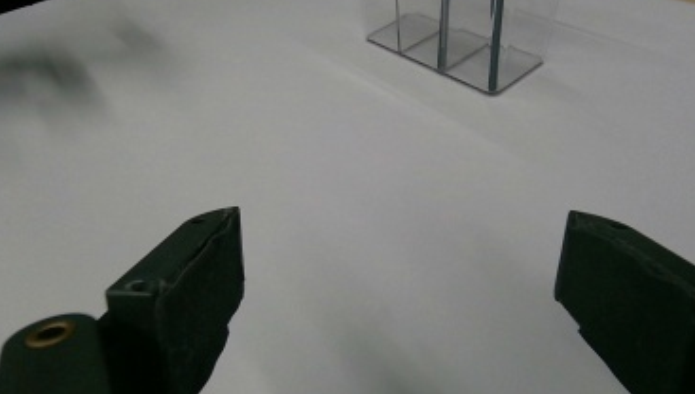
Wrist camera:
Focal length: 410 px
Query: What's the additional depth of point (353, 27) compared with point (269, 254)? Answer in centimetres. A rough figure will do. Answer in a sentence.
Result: The gap is 15 centimeters.
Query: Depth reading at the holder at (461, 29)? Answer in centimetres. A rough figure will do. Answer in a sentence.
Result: I'd estimate 24 centimeters.
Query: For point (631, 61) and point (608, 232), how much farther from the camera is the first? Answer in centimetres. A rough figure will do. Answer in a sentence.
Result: The gap is 18 centimeters.
